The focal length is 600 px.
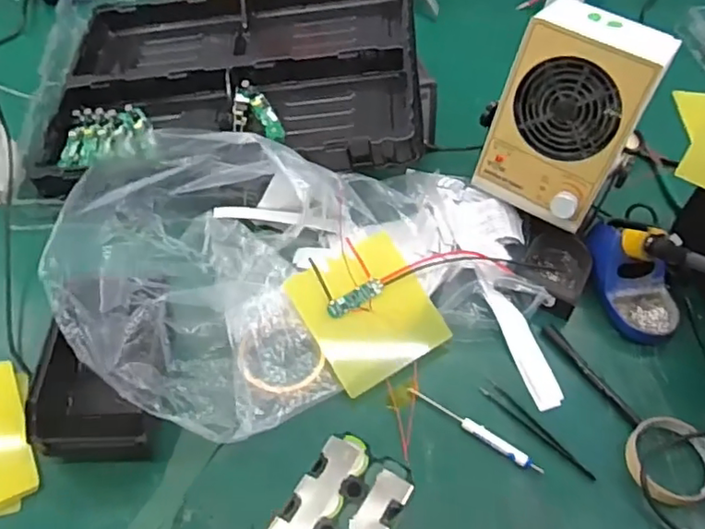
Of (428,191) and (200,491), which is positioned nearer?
(200,491)

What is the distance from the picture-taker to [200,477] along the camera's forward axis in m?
0.555

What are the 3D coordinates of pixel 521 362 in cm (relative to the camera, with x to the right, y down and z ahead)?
(18.1, 10.5, 64.6)

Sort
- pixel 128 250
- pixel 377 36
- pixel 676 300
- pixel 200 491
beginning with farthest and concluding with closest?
pixel 377 36, pixel 676 300, pixel 128 250, pixel 200 491

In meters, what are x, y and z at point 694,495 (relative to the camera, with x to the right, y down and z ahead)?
(0.318, 0.215, 0.561)

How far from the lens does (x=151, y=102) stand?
32.08 inches

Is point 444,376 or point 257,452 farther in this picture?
point 444,376

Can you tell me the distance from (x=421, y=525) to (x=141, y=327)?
306mm

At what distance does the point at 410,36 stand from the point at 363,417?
46.2cm

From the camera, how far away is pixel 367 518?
16.23 inches

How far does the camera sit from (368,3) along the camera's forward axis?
834mm

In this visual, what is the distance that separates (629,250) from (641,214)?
0.105 metres

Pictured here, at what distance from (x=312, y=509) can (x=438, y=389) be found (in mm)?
252

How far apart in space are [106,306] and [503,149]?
1.498ft

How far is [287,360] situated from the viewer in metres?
0.603

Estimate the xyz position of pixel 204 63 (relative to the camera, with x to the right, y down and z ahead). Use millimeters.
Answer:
(-206, -280, 843)

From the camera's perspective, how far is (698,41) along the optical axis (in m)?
0.995

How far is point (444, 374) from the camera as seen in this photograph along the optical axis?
0.643 meters

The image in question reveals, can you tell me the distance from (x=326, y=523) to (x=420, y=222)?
1.317 feet

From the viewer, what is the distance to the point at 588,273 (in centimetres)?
69.2

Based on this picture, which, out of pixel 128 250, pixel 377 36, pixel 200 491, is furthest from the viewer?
pixel 377 36

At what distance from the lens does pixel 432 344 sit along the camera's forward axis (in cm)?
63.8

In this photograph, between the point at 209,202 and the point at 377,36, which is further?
the point at 377,36
